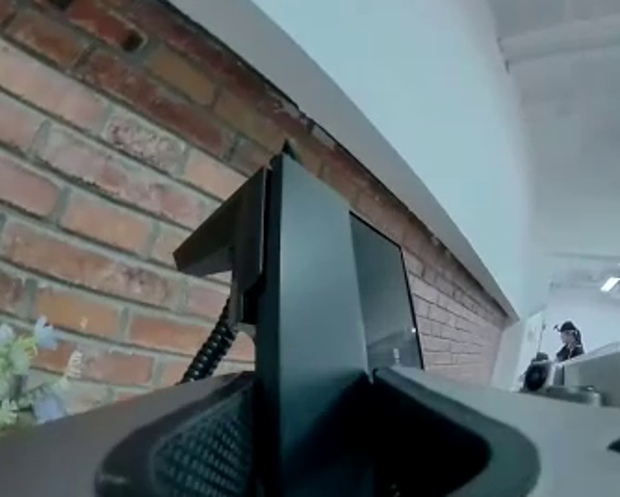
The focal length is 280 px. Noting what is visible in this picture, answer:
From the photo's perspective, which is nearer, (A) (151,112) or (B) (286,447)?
(B) (286,447)

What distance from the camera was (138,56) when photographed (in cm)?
30.3

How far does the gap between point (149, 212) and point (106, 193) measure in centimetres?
6.0

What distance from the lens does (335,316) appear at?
0.107 meters

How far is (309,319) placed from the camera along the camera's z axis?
101 millimetres

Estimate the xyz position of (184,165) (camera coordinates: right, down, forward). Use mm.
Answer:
(-179, -117, 372)

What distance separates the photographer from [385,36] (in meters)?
0.442

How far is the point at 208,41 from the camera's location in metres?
0.366

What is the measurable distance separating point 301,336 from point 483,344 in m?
2.108

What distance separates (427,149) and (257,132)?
377mm

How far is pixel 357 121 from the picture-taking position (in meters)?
0.439

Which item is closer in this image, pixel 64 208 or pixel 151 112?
pixel 64 208

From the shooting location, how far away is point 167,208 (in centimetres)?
36.2

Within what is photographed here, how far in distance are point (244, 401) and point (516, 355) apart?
3.130m

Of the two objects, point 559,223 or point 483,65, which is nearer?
point 483,65

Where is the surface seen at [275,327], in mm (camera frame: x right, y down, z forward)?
(-12, 28, 96)

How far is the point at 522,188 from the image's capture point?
1582 mm

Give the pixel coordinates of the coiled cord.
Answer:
(210,345)
